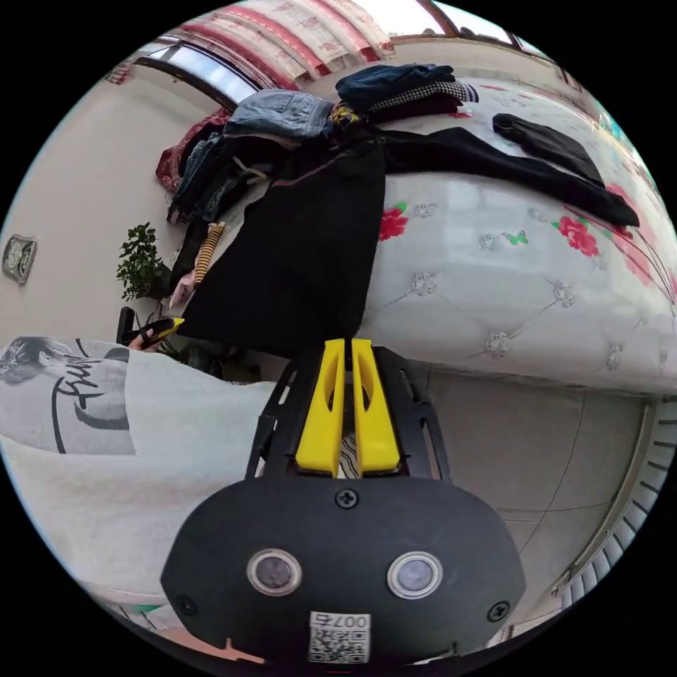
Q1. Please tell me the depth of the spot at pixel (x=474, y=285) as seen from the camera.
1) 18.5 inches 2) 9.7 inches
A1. 2)

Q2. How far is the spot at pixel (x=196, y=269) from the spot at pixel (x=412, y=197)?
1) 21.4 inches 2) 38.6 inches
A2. 2)

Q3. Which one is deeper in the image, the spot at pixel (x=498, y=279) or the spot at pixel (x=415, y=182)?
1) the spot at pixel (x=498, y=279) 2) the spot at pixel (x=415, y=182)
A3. 2)

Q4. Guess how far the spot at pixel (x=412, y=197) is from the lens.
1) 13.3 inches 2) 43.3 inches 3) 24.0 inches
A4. 1)

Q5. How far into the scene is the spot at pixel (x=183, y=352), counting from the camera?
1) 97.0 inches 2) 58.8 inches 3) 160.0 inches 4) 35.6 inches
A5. 2)

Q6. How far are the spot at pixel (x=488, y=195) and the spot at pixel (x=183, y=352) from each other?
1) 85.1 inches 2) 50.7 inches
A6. 1)

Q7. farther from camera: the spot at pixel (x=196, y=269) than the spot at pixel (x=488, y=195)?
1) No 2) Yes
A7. 2)

